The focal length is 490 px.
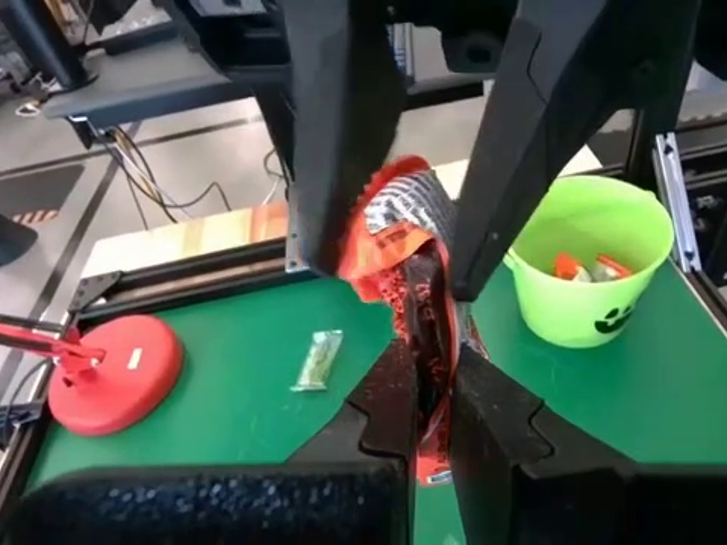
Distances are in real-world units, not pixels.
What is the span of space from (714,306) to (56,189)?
313.2 cm

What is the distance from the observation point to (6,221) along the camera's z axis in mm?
2381

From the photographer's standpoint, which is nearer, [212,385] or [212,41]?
[212,41]

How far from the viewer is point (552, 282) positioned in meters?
0.408

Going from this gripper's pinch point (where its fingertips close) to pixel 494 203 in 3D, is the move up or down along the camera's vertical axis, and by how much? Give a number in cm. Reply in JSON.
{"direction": "up", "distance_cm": 3.2}

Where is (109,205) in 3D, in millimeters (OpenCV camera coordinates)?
(-1291, -343, 2556)

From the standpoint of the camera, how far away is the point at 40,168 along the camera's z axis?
9.869ft

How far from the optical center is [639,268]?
46.4cm

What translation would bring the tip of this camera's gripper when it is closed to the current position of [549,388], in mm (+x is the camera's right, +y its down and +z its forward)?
(162, 90, 350)

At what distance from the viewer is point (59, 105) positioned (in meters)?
0.858

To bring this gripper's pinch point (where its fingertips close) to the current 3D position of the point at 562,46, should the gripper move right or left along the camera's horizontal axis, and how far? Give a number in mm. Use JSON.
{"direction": "right", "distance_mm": 20}

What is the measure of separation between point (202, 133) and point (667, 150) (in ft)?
9.072

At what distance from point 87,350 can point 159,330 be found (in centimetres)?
8.1

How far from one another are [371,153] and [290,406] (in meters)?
0.433

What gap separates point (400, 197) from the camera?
0.338 feet

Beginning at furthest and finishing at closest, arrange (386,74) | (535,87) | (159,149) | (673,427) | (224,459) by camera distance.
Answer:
1. (159,149)
2. (224,459)
3. (673,427)
4. (386,74)
5. (535,87)

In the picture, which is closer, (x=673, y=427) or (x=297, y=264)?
(x=673, y=427)

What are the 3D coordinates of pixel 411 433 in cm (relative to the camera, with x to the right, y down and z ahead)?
(0.7, 2.2, 6.6)

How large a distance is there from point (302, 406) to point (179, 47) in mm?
758

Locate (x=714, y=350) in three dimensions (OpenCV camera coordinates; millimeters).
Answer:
(334, 74, 448)

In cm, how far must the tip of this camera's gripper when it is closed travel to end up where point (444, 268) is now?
2.4

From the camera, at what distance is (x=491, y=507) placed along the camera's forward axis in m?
0.066

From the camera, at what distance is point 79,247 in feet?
7.733

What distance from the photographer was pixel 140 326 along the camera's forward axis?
1.942ft

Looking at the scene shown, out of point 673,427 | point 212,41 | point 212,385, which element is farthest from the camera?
point 212,385

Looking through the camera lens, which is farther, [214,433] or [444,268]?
[214,433]

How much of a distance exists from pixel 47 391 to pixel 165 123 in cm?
287.3
